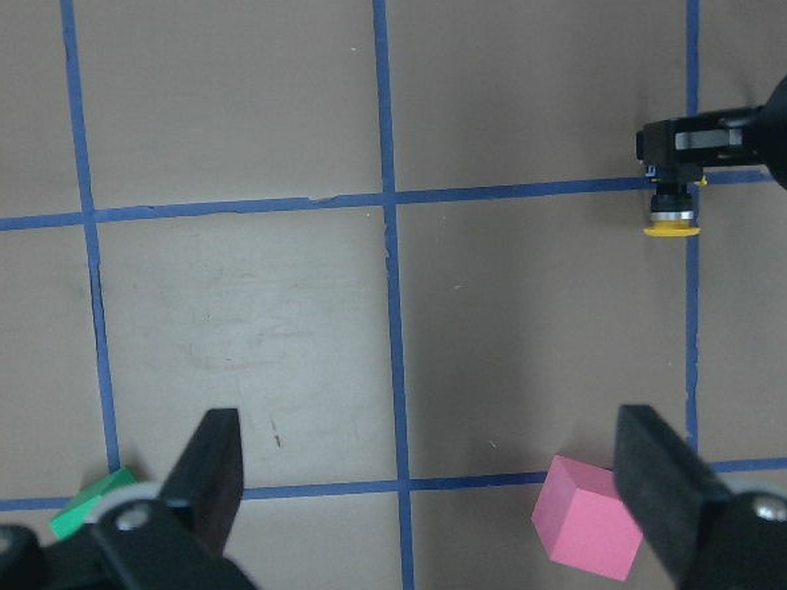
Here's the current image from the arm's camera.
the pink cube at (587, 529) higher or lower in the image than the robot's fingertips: lower
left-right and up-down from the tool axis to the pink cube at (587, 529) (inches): 5.2 to the right and 8.3 down
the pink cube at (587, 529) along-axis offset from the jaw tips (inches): 10.3
